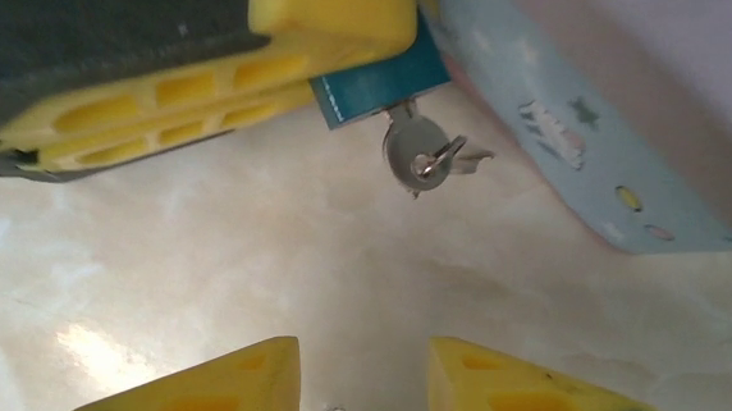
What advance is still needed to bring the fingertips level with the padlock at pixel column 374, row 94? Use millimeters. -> 13 millimeters.
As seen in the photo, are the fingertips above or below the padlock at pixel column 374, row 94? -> Below.
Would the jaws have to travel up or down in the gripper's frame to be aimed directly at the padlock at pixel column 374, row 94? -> Up.
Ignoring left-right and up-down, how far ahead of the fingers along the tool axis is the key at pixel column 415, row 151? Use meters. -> 0.015 meters.
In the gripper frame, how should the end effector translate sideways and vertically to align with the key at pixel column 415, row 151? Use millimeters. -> 9 millimeters right, then 36 millimeters up.
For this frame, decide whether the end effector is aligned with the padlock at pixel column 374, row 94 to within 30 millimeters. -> No.
